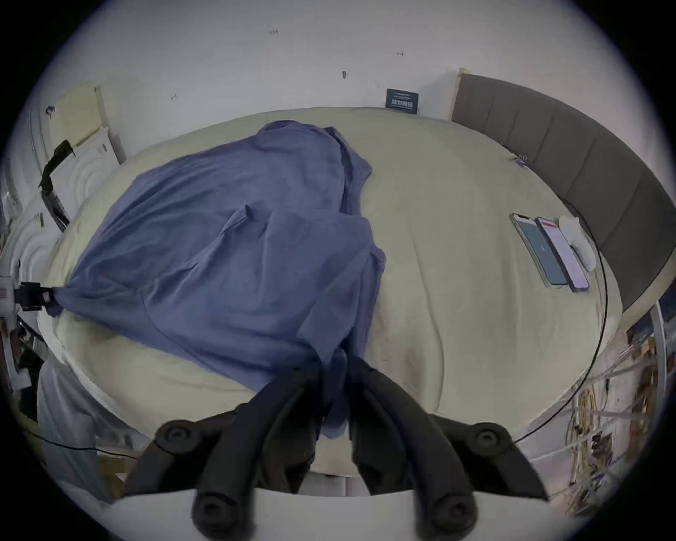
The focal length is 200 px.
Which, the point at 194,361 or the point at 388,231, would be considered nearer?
the point at 194,361

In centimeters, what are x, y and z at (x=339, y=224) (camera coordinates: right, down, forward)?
(0.2, -4.6, 19.5)

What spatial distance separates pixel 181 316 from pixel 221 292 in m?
0.047

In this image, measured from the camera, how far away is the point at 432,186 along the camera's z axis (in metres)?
0.273

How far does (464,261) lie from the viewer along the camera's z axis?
0.190m

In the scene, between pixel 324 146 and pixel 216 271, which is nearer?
pixel 216 271

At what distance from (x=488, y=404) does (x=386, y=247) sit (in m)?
0.180

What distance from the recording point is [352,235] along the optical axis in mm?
191

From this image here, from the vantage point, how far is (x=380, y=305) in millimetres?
164

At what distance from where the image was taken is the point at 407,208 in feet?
0.781

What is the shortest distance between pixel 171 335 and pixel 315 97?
1129 mm

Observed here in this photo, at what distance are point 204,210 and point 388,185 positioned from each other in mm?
262

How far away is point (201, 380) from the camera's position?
127 millimetres

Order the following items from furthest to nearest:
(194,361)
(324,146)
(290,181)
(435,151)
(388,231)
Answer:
(435,151) → (324,146) → (290,181) → (388,231) → (194,361)

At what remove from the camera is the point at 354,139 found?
0.383 m

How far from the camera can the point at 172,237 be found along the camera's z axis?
0.199 metres

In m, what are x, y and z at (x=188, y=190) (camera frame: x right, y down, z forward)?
(-0.252, -0.136, 0.258)

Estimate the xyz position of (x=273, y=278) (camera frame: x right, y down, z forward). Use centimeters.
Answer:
(-5.5, 0.7, 16.3)

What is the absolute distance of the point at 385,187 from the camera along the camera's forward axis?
0.264 meters

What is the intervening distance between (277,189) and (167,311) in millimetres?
200

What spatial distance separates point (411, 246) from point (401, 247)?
0.038 ft

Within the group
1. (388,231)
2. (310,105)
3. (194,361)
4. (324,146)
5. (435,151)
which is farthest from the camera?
(310,105)

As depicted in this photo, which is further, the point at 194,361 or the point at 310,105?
the point at 310,105
